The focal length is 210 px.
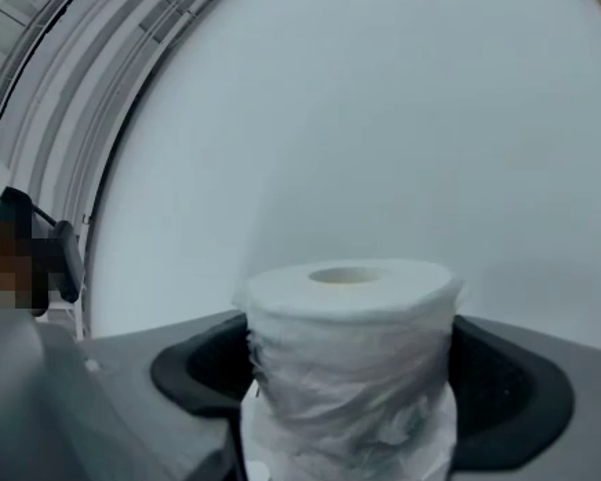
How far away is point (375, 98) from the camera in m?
0.259

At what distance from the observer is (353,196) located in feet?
0.871

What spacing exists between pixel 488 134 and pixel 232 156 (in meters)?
0.450

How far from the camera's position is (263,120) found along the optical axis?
0.379 metres

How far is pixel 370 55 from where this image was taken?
27.1 centimetres

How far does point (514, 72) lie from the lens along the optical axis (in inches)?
5.52

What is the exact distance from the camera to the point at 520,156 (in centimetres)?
15.0

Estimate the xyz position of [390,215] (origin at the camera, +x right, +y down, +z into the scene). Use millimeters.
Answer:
(110, -29, 237)

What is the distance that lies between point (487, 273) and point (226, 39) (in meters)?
1.053

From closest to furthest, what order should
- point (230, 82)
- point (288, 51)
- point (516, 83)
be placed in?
point (516, 83) < point (288, 51) < point (230, 82)

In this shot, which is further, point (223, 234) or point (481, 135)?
point (223, 234)

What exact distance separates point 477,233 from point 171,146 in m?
0.796

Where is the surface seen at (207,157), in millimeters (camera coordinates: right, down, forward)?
(-225, -186, 464)

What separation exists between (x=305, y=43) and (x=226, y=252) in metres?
0.487

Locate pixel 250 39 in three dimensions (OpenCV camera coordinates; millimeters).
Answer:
(-201, -625, 500)

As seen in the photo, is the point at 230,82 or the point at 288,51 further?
the point at 230,82

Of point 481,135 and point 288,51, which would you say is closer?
point 481,135

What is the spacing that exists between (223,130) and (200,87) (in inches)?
13.14

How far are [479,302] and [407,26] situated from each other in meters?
0.485

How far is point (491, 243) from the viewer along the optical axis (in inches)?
6.77

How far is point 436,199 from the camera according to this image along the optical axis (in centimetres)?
20.9

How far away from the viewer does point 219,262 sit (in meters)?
0.389

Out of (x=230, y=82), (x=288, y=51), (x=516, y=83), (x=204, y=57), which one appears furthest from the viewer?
(x=204, y=57)
